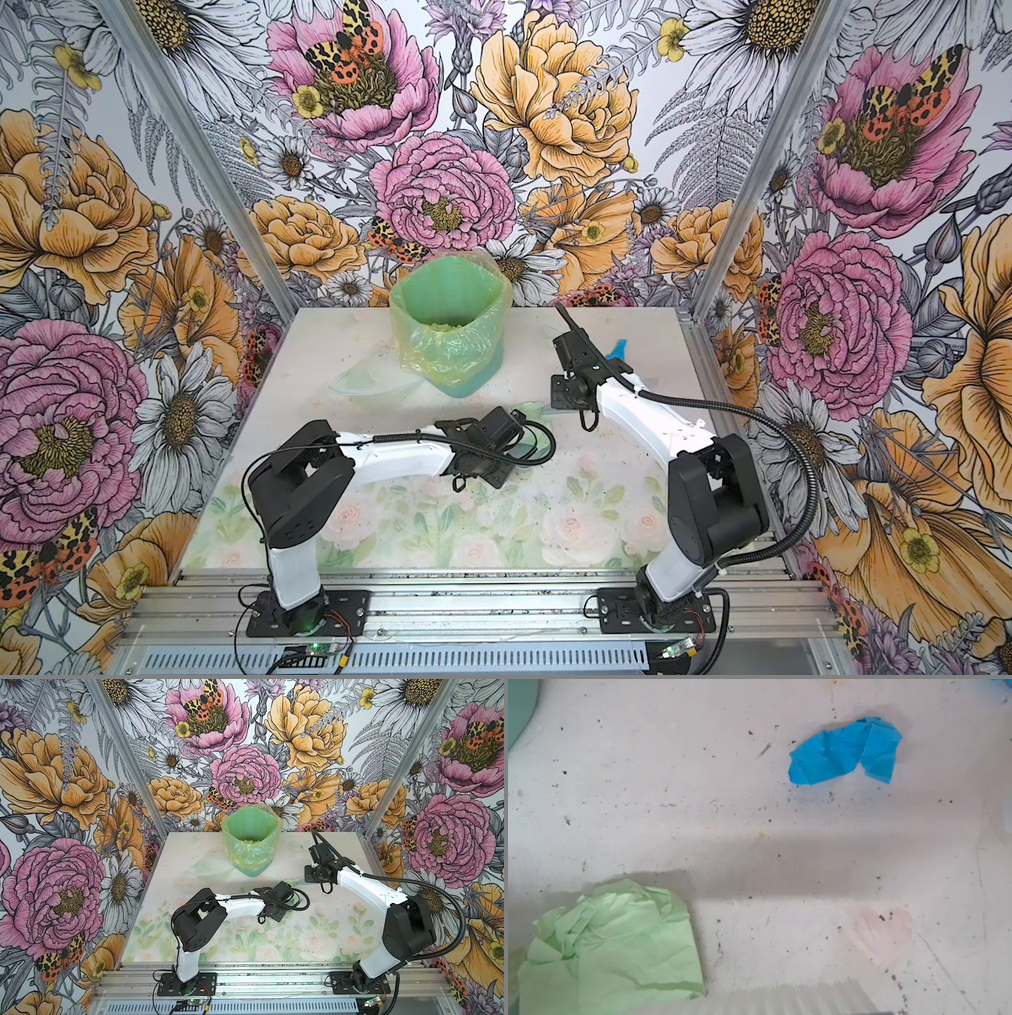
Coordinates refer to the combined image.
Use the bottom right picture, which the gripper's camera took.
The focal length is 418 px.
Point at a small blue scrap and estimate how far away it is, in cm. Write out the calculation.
Location: (847, 751)
Edges: (791, 752), (896, 749)
Span in pixels = sqrt((896 - 791)^2 + (752 - 749)^2) = 105 px
Physical span ≈ 5.9 cm
Depth = focal length * physical span / span in pixels = 418 * 5.9 / 105 = 23.5 cm
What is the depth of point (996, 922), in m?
0.23
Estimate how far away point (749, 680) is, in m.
0.27
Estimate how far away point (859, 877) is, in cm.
24.4
